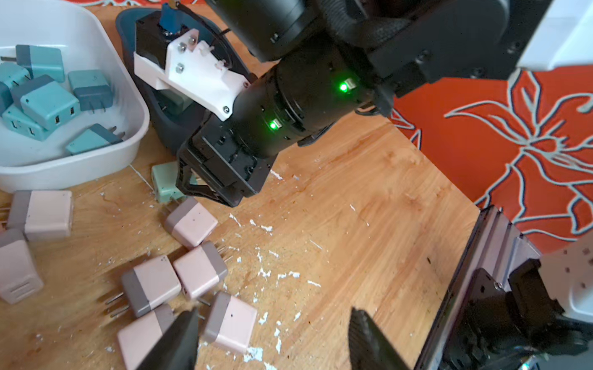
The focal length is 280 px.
depth at the white bin @ x=5, y=3 (m) = 0.294
spatial distance the white bin @ x=5, y=3 to the point at x=47, y=158 (m) = 0.194
distance camera to the point at x=467, y=30 (m) = 0.132
